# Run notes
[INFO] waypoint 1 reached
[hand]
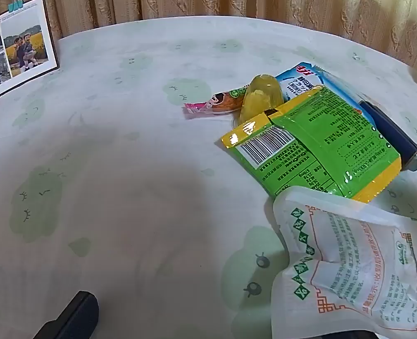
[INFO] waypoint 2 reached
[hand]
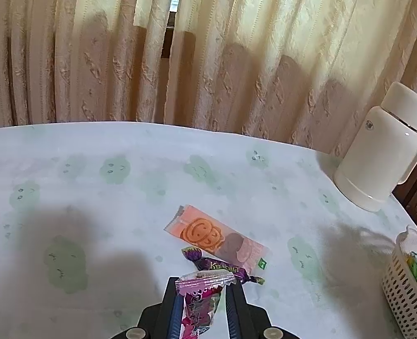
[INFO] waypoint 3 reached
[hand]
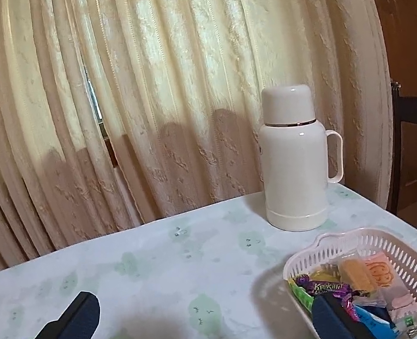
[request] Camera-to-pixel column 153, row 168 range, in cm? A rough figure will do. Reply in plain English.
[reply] 85 centimeters.
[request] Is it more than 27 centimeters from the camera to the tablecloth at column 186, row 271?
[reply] Yes.
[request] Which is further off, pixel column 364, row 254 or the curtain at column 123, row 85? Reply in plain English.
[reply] The more distant is the curtain at column 123, row 85.
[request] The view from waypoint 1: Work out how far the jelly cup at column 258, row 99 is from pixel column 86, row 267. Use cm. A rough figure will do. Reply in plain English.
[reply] Estimated: 15 centimeters.
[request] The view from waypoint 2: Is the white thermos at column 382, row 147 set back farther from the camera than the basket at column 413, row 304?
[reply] Yes.
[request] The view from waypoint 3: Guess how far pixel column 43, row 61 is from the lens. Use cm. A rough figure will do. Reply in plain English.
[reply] The camera is 69 centimeters from pixel column 43, row 61.
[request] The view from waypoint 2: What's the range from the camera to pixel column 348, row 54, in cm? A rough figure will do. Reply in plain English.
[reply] About 86 centimeters from the camera.
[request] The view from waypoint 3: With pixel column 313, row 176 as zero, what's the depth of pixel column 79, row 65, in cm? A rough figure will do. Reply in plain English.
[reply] It's 34 centimeters deeper.
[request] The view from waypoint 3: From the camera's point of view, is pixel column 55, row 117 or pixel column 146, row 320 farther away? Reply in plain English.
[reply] Pixel column 55, row 117, it's more distant.
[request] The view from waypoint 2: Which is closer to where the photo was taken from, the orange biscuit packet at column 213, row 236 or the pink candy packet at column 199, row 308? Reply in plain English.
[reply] The pink candy packet is closer to the camera.
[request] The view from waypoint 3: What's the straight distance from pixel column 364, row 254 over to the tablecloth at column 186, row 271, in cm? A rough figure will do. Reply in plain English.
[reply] roughly 27 centimeters
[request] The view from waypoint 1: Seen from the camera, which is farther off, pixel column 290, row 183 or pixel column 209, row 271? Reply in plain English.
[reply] Pixel column 290, row 183 is the farther one.
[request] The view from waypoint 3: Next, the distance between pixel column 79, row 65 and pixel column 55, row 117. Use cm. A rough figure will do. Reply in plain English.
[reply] That's roughly 19 centimeters.
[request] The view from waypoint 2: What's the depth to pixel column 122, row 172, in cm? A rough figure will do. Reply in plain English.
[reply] 34 centimeters from the camera.
